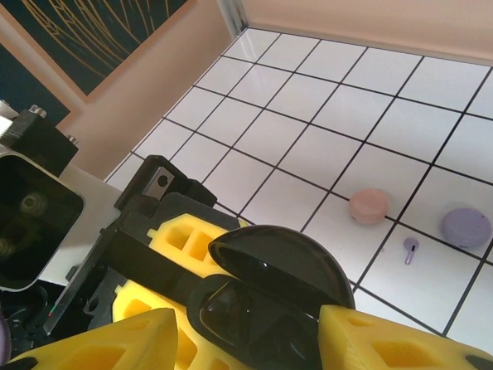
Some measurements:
How far from the tips of my gripper is the lilac case seen at (466, 228)? 38.5 centimeters
How far away along the pointing direction is the pink case seen at (369, 205) from the gripper fingertips? 31.5 centimeters
Do we move right or left to line up with the lilac earbud? right
Along the gripper's pointing direction, would the lilac earbud lie beyond a 11 centimeters advance? Answer yes or no. yes
So is the pink case seen at (369, 205) left of the fingers, or right of them? right
